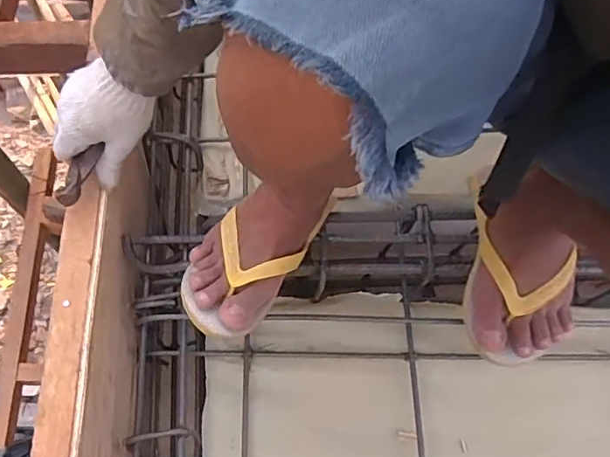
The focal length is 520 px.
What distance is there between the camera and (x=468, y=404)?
2.159 feet

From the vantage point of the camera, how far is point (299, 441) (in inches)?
23.50

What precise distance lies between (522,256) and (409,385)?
0.661ft

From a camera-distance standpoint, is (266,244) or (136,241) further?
(136,241)

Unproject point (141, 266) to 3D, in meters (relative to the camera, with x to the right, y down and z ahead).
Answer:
(-0.200, 0.047, 0.603)

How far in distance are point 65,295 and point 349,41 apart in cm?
41.2

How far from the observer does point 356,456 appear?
1.981 ft

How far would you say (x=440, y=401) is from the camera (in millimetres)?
652

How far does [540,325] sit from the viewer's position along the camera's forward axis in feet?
1.946

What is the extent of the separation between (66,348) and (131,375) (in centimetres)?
18.2

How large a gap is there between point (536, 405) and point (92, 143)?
0.598 meters

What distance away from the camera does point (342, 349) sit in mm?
647

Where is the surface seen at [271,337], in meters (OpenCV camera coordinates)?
(-0.046, 0.138, 0.648)

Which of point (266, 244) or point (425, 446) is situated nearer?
point (266, 244)

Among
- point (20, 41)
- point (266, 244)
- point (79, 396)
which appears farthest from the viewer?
point (20, 41)

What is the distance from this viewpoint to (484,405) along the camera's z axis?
662 mm

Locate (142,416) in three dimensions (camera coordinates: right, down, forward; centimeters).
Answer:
(-20.2, 23.3, 61.0)

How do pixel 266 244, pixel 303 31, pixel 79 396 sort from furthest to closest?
1. pixel 266 244
2. pixel 79 396
3. pixel 303 31

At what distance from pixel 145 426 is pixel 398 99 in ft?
1.813

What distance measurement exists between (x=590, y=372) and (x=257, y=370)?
0.408 metres

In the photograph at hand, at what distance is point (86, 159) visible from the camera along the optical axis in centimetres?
50.5

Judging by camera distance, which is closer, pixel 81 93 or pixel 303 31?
pixel 303 31

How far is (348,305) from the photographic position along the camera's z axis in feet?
2.216
